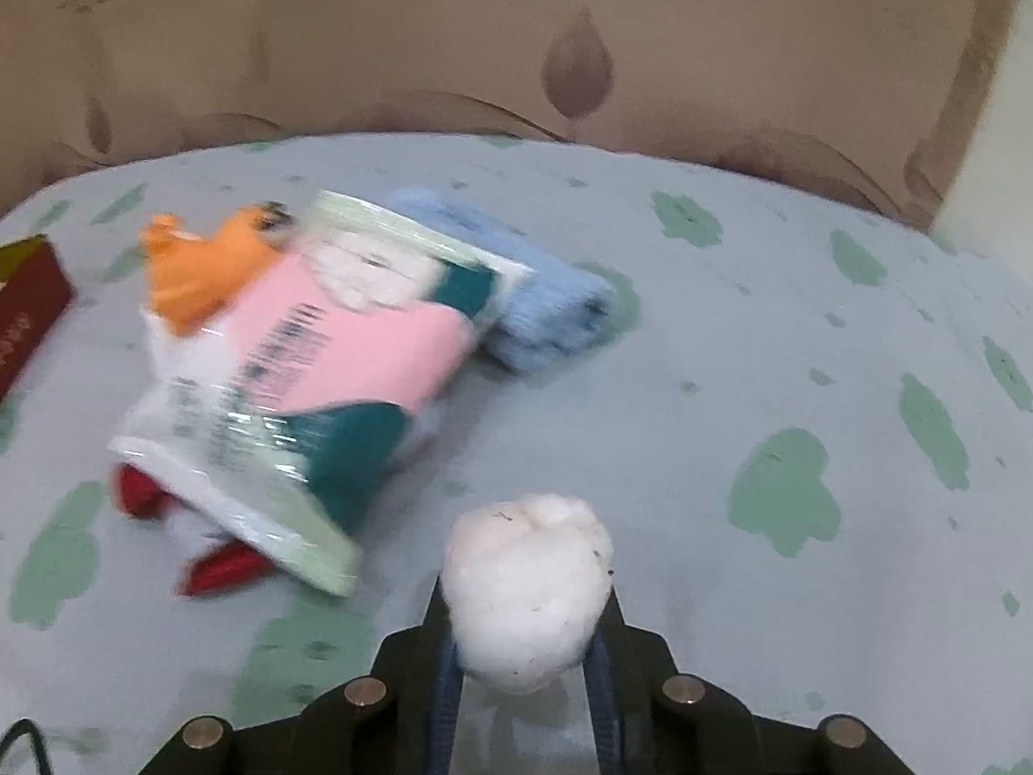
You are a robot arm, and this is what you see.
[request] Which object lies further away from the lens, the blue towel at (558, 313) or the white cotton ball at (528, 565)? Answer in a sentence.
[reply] As for the blue towel at (558, 313) and the white cotton ball at (528, 565), the farther away is the blue towel.
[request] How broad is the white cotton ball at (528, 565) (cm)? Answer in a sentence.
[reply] The true width of the white cotton ball at (528, 565) is 3.1 cm.
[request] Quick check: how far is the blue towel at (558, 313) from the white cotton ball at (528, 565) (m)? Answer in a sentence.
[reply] distance from the blue towel at (558, 313) to the white cotton ball at (528, 565) is roughly 0.128 m
